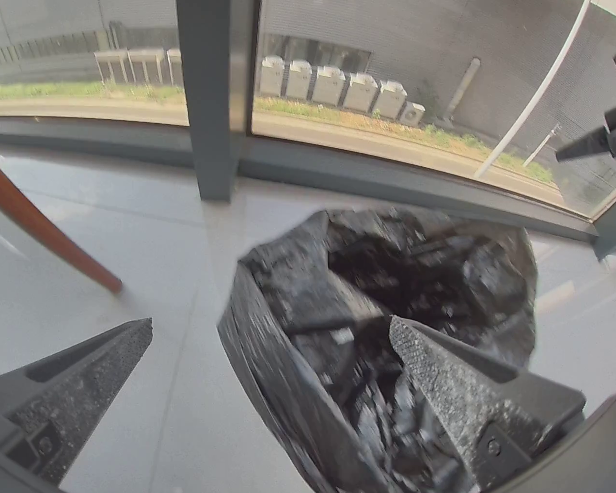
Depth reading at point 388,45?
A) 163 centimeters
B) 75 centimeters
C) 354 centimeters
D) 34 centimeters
D)

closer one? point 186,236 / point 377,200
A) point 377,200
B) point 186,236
B)

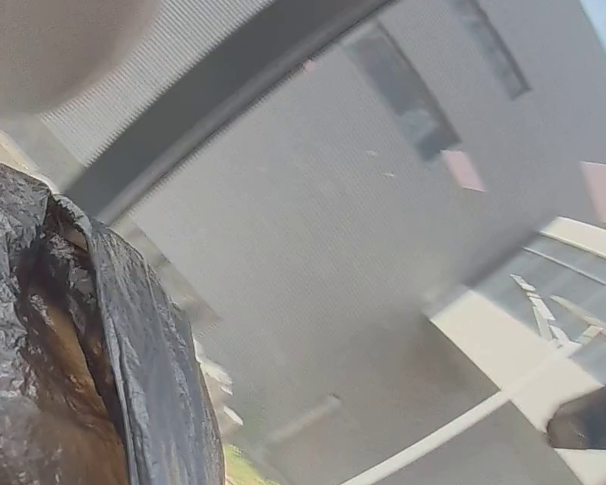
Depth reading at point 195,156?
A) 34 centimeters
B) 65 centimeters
B)

